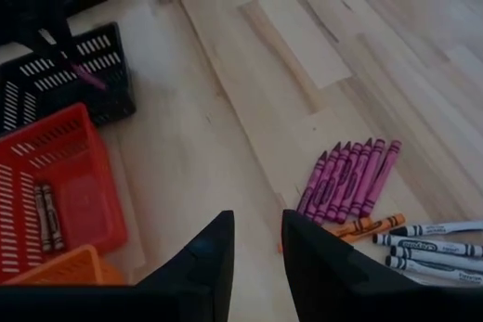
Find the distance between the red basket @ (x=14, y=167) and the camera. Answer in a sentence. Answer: The distance between the camera and the red basket @ (x=14, y=167) comes out to 32.2 centimetres.
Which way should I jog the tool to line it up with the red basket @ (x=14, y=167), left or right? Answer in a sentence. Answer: Relative to the end effector, the red basket @ (x=14, y=167) falls on the left.
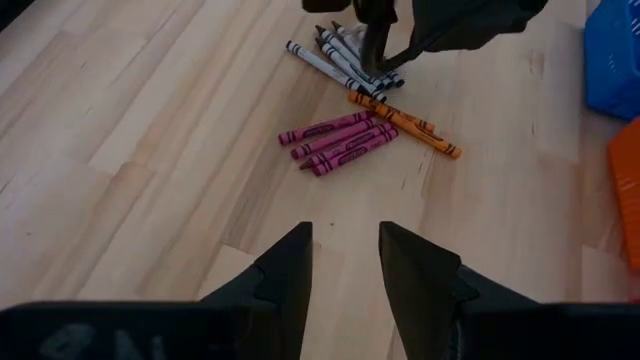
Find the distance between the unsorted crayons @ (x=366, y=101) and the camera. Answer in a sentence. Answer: The distance between the camera and the unsorted crayons @ (x=366, y=101) comes out to 28.8 centimetres.
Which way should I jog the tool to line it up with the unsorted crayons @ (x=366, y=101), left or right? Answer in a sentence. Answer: Relative to the end effector, the unsorted crayons @ (x=366, y=101) falls on the right.
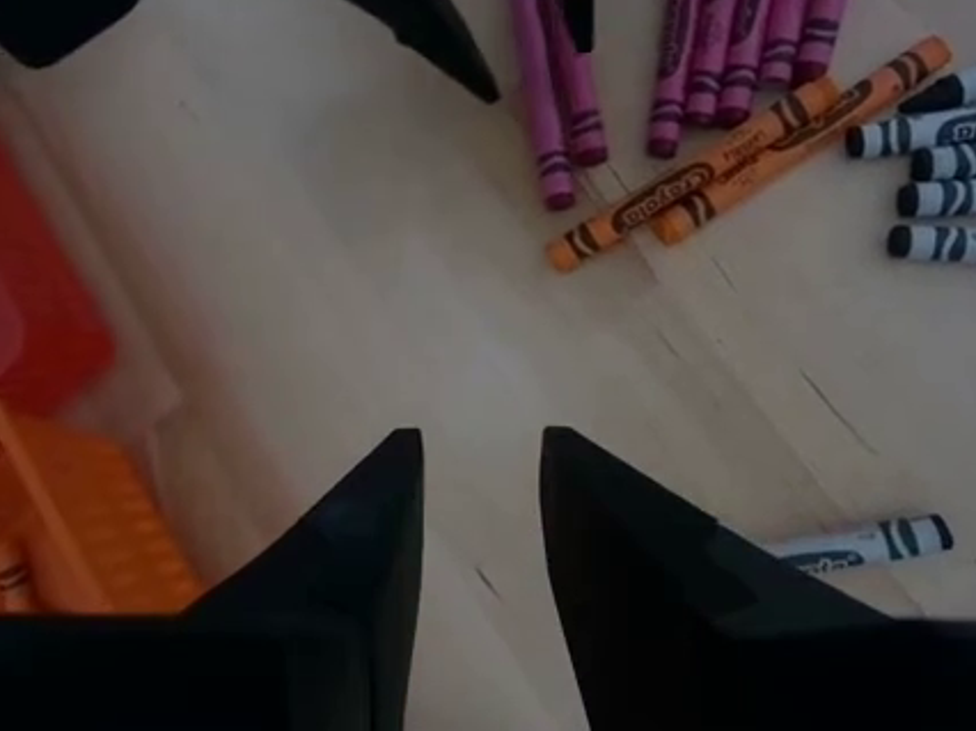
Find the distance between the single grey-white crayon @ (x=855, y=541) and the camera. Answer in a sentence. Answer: The distance between the camera and the single grey-white crayon @ (x=855, y=541) comes out to 18.2 centimetres.
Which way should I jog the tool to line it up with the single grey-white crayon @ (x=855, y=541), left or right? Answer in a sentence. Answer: Relative to the end effector, the single grey-white crayon @ (x=855, y=541) falls on the right.
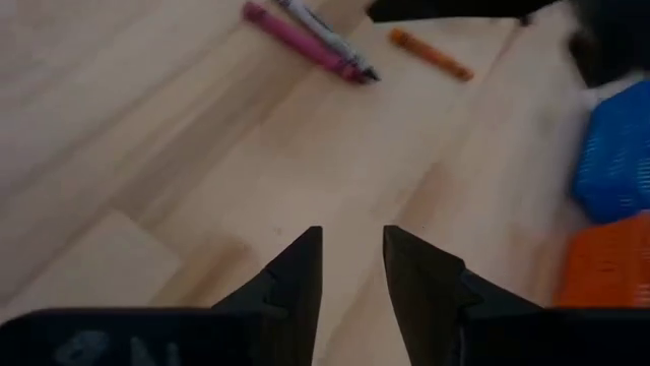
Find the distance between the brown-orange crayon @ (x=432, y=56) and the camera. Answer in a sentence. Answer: The distance between the camera and the brown-orange crayon @ (x=432, y=56) comes out to 26.9 centimetres.
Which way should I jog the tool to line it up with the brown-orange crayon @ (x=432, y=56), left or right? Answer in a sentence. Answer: Relative to the end effector, the brown-orange crayon @ (x=432, y=56) falls on the right.
